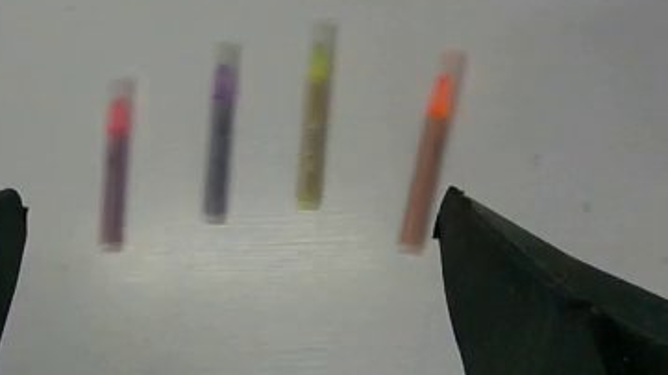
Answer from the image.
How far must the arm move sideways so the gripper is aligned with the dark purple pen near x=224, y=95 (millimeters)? left 16
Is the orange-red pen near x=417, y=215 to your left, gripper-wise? no
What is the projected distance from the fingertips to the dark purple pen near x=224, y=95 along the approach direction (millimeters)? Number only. 243
